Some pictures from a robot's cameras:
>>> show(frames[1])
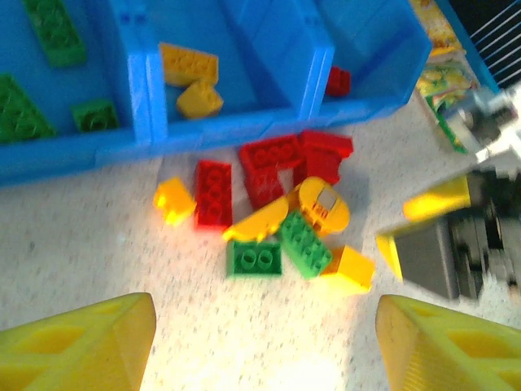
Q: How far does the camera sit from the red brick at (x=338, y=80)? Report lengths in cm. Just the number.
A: 40.6
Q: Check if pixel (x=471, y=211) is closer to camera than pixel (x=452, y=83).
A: yep
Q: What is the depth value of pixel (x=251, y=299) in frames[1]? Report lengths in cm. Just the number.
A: 29.3
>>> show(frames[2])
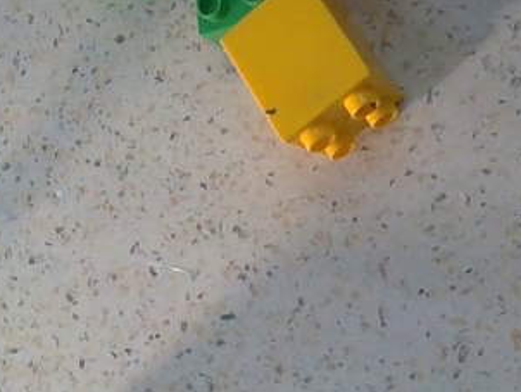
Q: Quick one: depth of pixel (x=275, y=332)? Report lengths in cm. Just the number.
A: 22.1
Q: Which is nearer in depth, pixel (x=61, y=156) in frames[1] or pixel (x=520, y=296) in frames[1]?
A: pixel (x=520, y=296) in frames[1]
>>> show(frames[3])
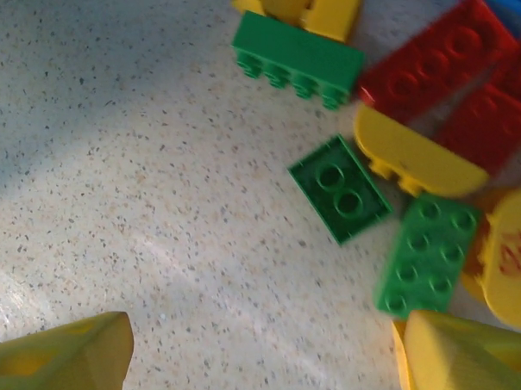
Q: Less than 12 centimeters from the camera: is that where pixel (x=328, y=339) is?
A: nope
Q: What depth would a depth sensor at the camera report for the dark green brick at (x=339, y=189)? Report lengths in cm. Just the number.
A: 16.9
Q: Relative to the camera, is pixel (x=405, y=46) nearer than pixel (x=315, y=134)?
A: yep
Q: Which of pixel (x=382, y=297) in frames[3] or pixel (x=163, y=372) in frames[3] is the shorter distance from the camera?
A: pixel (x=382, y=297) in frames[3]
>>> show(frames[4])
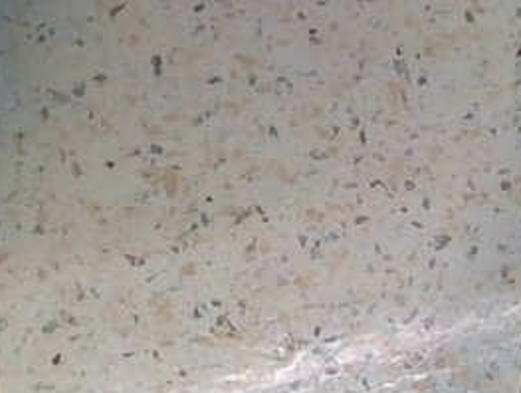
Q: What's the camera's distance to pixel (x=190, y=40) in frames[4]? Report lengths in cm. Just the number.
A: 16.3
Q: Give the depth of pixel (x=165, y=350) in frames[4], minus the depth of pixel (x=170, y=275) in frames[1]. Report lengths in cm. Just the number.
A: -10.3
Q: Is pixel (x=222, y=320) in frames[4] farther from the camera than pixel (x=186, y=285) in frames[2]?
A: nope
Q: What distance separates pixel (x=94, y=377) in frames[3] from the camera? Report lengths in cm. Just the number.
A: 7.3
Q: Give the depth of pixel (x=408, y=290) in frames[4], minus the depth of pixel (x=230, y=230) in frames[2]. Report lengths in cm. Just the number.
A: -5.0
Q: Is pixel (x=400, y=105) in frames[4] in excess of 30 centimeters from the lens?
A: nope
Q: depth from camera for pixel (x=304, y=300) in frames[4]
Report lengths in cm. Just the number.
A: 17.7
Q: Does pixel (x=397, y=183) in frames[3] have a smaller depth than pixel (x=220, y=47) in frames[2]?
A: yep
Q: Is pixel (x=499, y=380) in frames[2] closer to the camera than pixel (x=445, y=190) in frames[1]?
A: yep
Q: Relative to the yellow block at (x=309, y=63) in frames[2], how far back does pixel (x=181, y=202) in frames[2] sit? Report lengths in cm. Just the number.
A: 5.6
